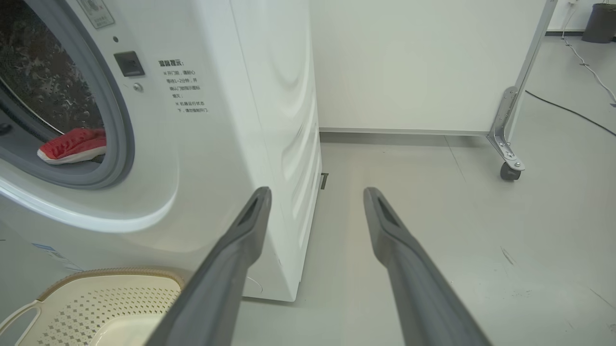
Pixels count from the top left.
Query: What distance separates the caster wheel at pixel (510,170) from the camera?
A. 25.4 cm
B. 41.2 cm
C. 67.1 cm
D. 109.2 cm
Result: C
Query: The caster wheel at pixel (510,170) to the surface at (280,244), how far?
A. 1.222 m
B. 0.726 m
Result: B
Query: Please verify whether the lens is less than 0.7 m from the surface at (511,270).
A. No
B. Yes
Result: B
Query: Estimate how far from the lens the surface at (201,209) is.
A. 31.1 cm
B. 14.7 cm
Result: A
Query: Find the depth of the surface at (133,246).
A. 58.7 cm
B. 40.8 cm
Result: B
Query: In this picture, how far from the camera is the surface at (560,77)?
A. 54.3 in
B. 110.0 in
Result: A
